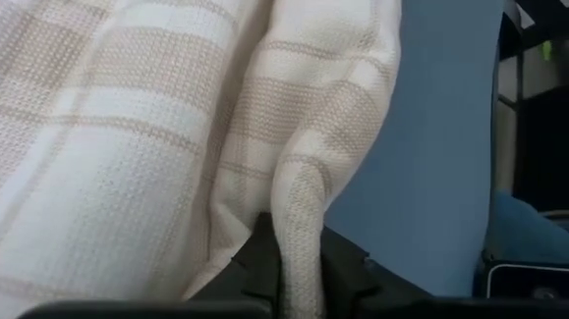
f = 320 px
| TCP aim correction toward the towel located at (299,196) (inches) | right: 0.0 / up: 0.9 |
| the cloth located at (299,269) distance from viewpoint (inches) | 3.0 |
